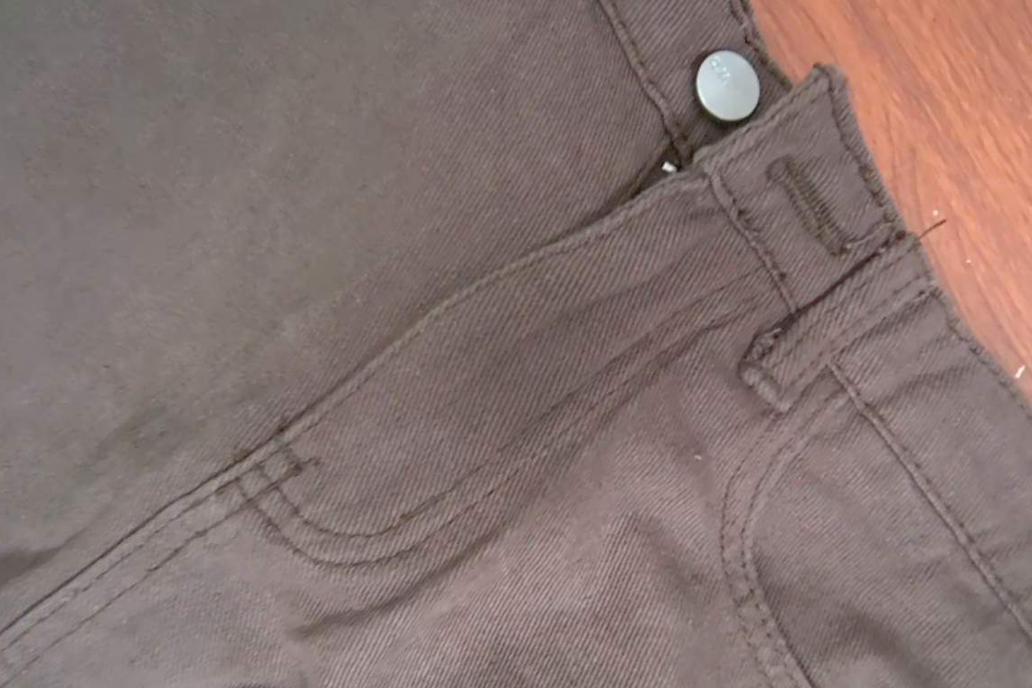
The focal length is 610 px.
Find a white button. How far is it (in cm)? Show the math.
Pixel: (729, 91)
Endpoints: (728, 50), (728, 121)
Span in the image = 121 - 50 = 71 px
Physical span ≈ 1.7 cm
Distance = focal length × physical span / span in the image = 610 × 1.7 / 71 = 14.6 cm
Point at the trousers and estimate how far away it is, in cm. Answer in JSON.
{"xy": [313, 367], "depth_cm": 15.9}
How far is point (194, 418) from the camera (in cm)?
16.6
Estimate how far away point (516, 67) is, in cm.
15.7
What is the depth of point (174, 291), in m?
0.16
